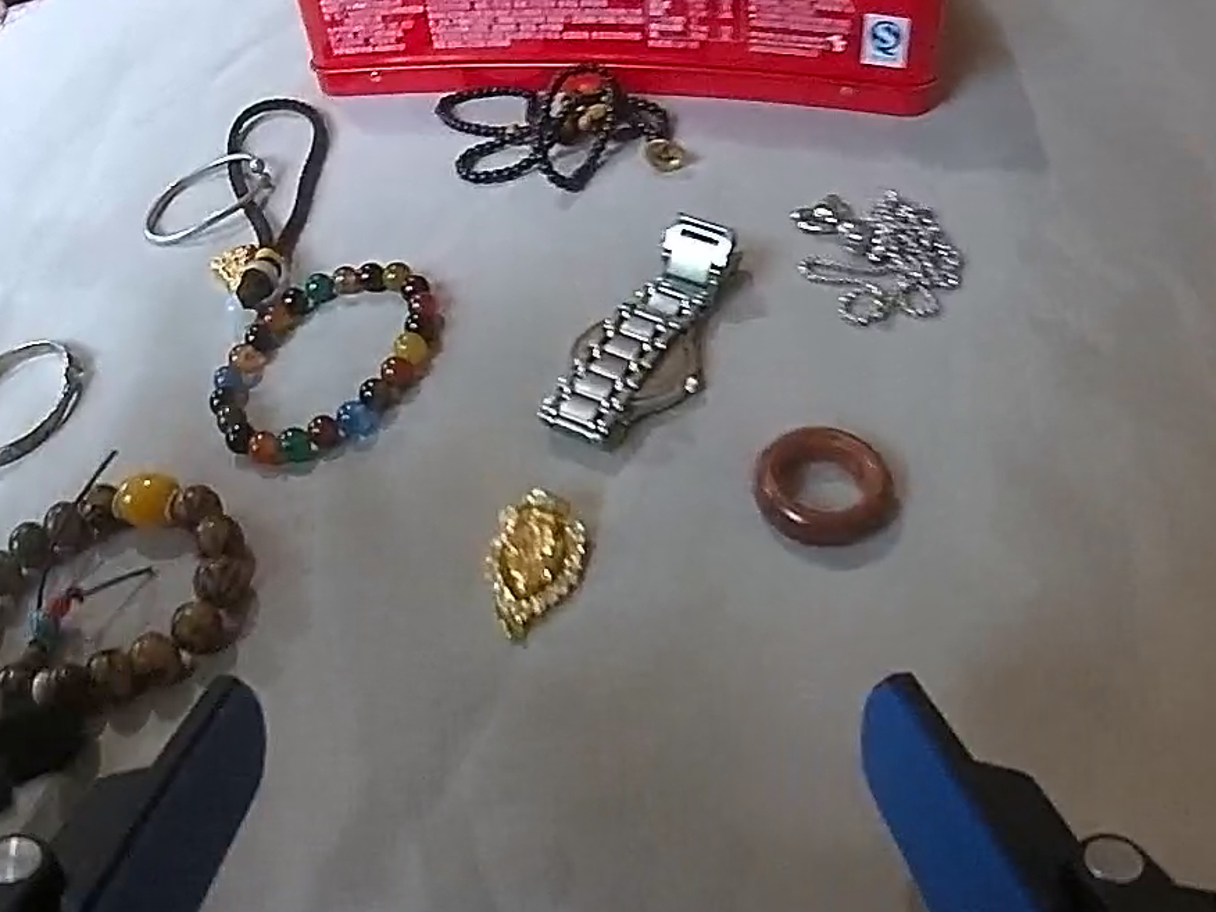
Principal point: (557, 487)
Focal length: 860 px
Express the location of the gold pendant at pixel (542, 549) relative to the camera as a 3D vector in m, with the axes being x right, y down, z forward.
=> (-0.005, 0.017, 0.173)
Where in 3D space is the watch, relative to the camera? Use the camera axes x right, y down, z forward and give the answer in m.
=> (0.016, -0.023, 0.198)
